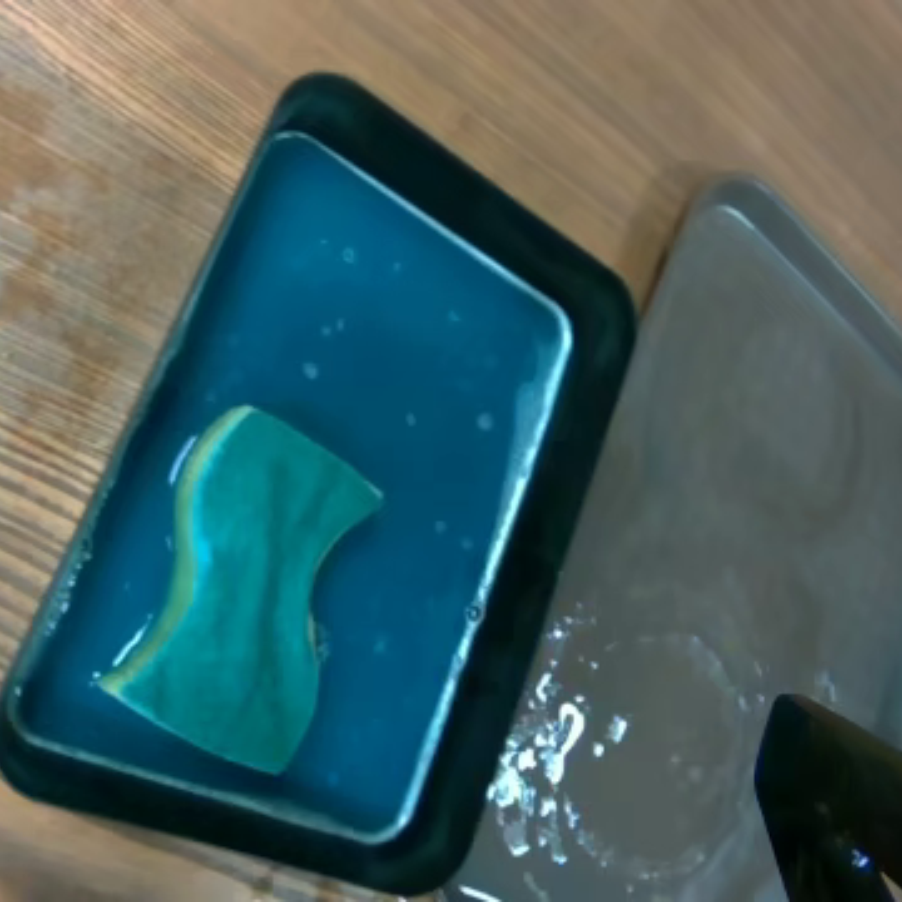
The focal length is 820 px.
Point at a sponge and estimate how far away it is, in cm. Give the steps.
Pixel: (216, 677)
Endpoints: (190, 740), (305, 440)
Apparent size = √((305 − 190)² + (740 − 440)²) = 321 px
Physical size ≈ 11.8 cm
Depth = focal length × physical size ÷ apparent size = 820 × 11.8 ÷ 321 = 30.1 cm
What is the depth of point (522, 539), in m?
0.359
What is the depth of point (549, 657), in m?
0.379
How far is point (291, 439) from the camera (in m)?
0.313
